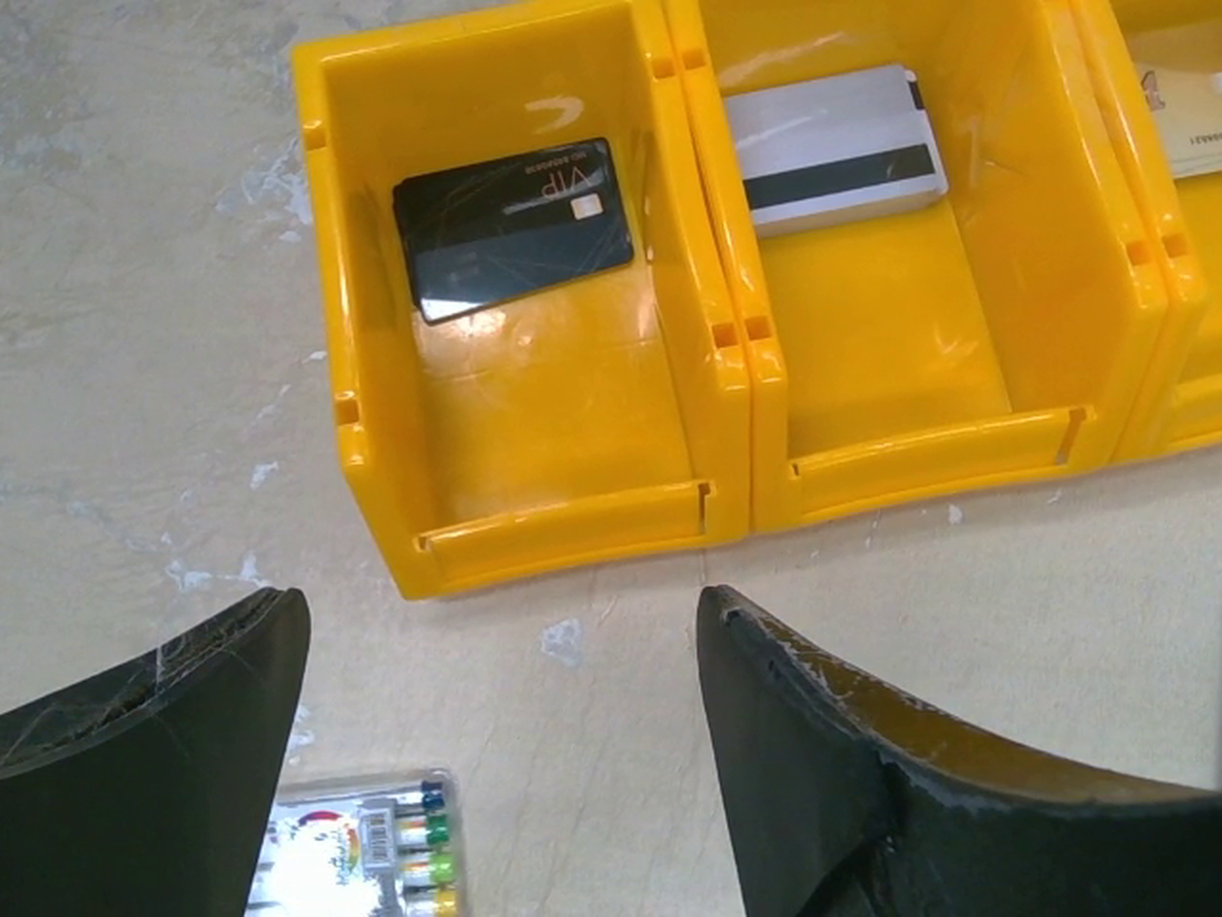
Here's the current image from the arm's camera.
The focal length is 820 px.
Question: Looking from the camera, should the label 'the black card at (514, 228) is on the right of the tan card at (1194, 65)' be rejected?
Options: yes | no
Answer: yes

Question: If the tan card at (1194, 65) were dragged vertically to the bottom of the photo, would the bottom-right quarter contain it?
Options: no | yes
Answer: yes

